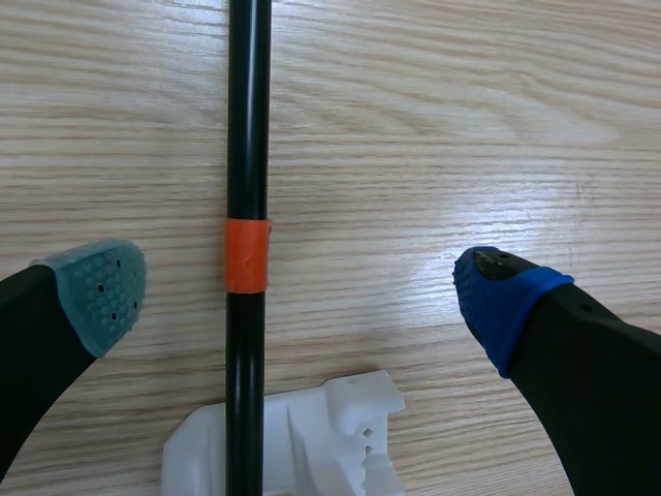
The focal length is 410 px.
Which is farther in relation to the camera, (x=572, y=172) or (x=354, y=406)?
(x=572, y=172)

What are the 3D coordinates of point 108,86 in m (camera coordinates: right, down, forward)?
(-0.071, -0.050, 0.125)

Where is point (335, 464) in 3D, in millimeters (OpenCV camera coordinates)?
(-1, 74, 137)

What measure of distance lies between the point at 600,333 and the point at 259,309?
9.3 cm

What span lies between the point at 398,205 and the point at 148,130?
3.69 inches

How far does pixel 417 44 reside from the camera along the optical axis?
152mm

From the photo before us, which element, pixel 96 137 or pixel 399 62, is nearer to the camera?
pixel 96 137

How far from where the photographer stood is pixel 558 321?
7.8 centimetres

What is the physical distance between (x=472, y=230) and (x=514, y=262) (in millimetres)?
84

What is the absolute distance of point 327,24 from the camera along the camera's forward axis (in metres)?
0.141

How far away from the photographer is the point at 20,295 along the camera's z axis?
0.072 metres

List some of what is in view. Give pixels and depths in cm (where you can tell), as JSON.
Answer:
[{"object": "white holder", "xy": [311, 439], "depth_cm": 14.5}, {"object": "orange band", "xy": [249, 269]}, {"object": "rod", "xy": [249, 145], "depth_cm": 12.3}]

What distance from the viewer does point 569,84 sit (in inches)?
6.91

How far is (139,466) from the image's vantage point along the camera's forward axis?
0.150 m

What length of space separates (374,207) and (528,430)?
14.9 centimetres

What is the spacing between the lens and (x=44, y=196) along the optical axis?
4.93 inches

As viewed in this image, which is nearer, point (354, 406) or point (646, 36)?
point (354, 406)

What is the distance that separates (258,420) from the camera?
5.23 inches
